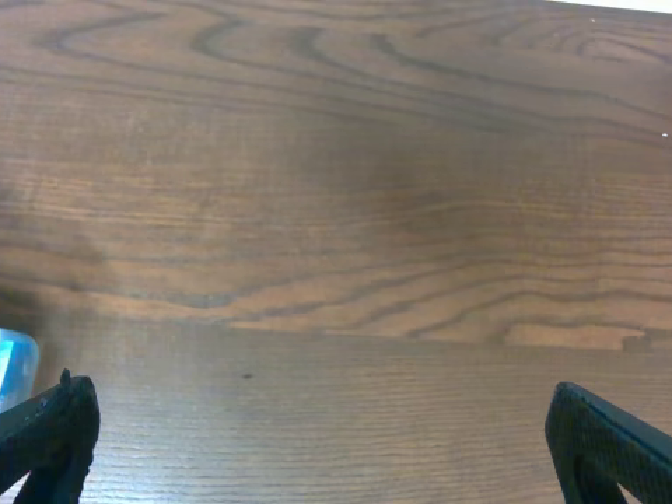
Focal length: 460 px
How far from the camera would you say point (x=630, y=354) is? Report lengths in centimetres.
Answer: 37.8
Camera distance of point (x=217, y=242)? Report lengths in centimetres.
Answer: 36.9
How far is point (x=415, y=347) from where the picture was taken? Report lengths in centimetres.
Answer: 36.2
